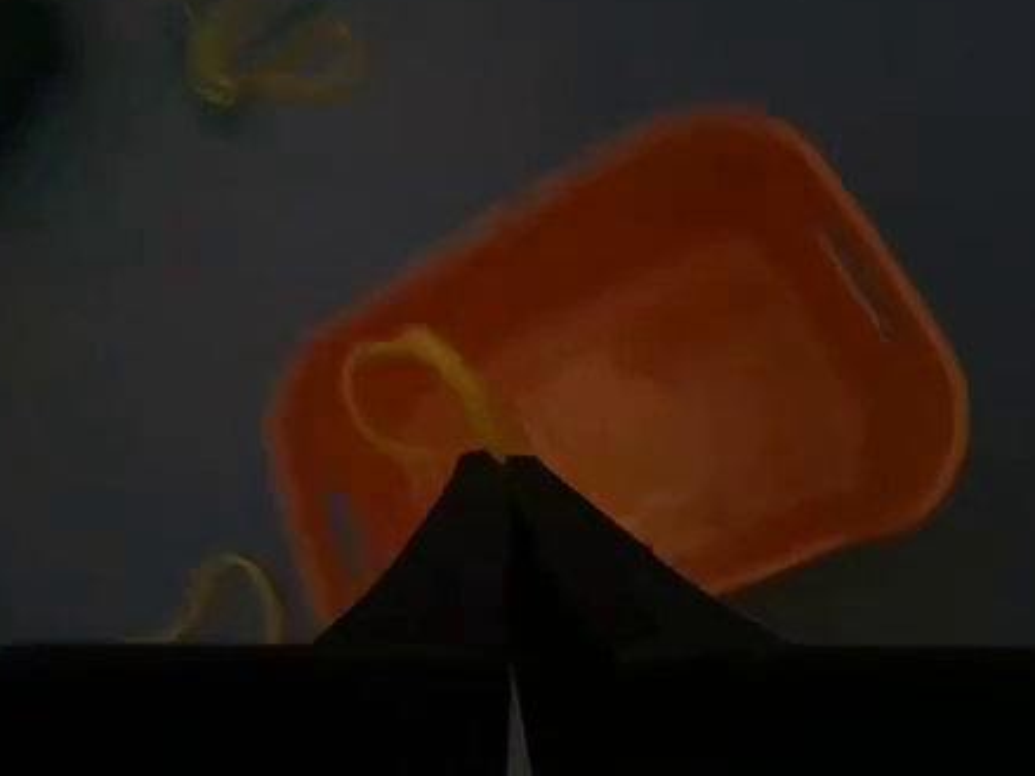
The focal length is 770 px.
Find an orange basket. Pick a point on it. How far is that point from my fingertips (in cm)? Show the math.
Where the fingertips would meet: at (508, 486), depth ≈ 10.9 cm
Orange basket: at (680, 314), depth ≈ 22.8 cm
Forward = object depth - fingertip depth = 22.8 - 10.9 = 11.9 cm
Right of the fingertips ≈ 6.3 cm
Down from the fingertips ≈ -3.1 cm
Straight-line distance = sqrt(forward^2 + right^2 + down^2) = sqrt(11.9^2 + 6.3^2 + (-3.1)^2) = 13.8 cm
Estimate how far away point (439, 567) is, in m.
0.070
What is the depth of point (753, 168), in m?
0.185
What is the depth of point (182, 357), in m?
0.325
